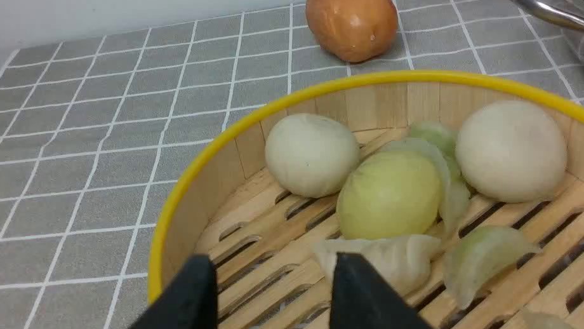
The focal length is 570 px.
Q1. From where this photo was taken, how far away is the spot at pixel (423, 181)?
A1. About 26 cm.

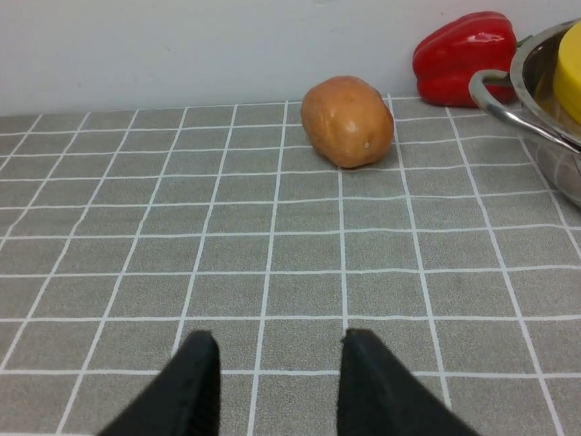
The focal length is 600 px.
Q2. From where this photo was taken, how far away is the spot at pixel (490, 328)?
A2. About 32 cm.

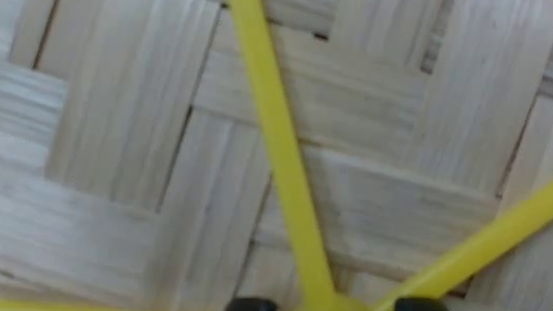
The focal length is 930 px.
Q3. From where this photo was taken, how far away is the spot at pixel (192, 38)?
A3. About 12 cm.

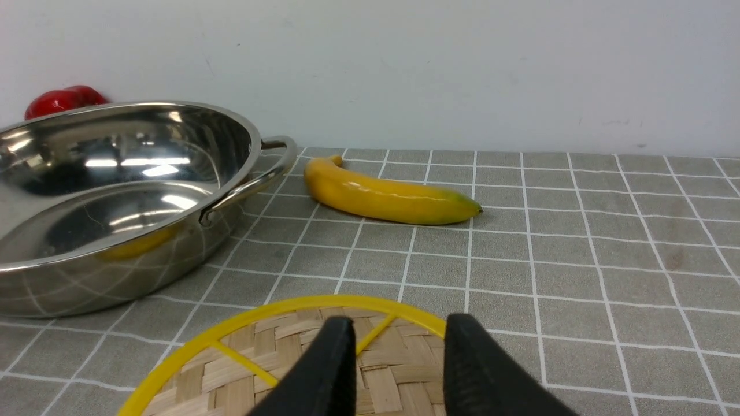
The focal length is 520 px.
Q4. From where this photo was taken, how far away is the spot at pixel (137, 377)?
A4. About 33 cm.

